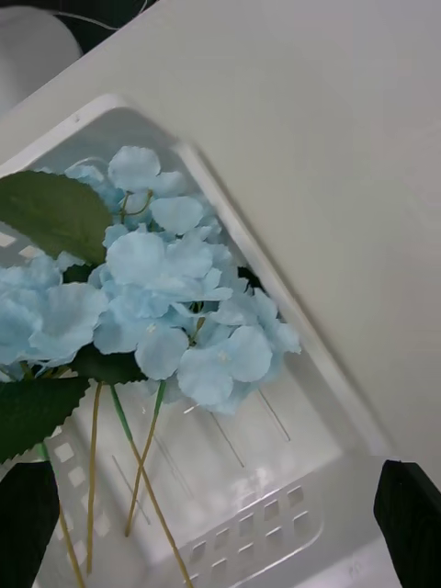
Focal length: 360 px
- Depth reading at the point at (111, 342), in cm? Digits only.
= 22.0
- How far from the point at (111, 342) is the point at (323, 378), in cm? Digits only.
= 18.1
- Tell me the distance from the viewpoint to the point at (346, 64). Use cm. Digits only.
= 36.7
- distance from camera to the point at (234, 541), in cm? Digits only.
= 30.0
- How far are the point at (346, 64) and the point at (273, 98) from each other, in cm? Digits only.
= 8.1
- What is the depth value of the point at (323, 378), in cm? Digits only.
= 30.5
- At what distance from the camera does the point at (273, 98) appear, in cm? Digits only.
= 37.5
